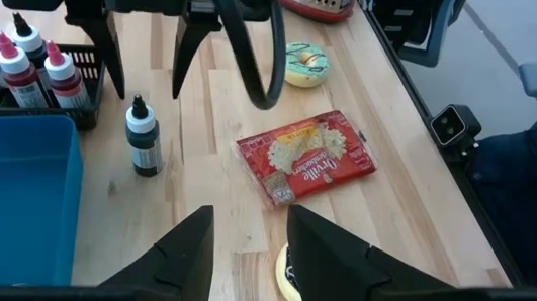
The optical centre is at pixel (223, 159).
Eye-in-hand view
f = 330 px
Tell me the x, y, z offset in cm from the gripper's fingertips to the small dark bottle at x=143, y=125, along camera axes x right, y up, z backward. (-8.8, 5.2, -20.8)
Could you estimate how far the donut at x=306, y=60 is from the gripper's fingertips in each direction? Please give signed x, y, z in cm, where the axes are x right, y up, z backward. (11.7, 17.0, -38.7)
